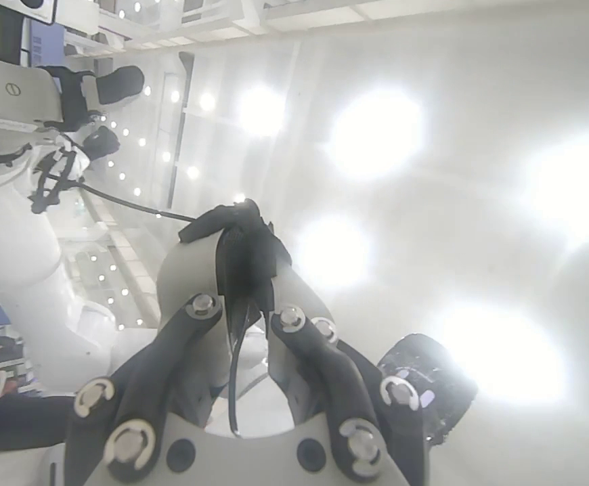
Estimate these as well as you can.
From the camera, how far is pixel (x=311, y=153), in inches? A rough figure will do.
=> 167 inches
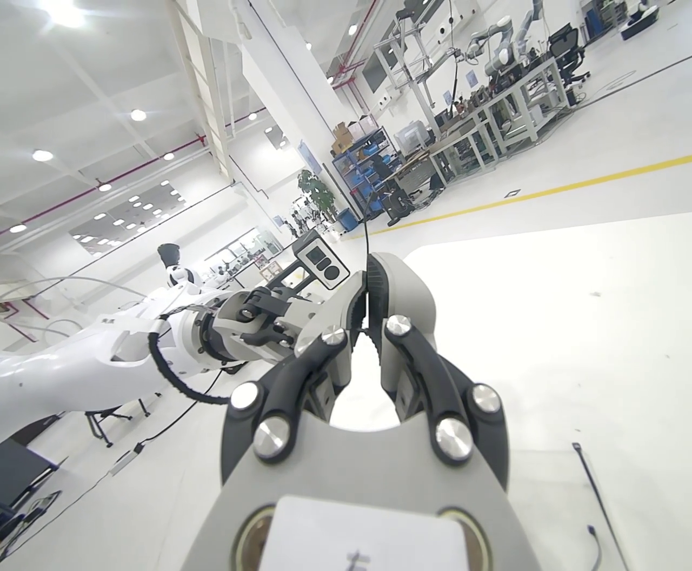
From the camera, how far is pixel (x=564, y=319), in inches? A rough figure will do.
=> 12 inches
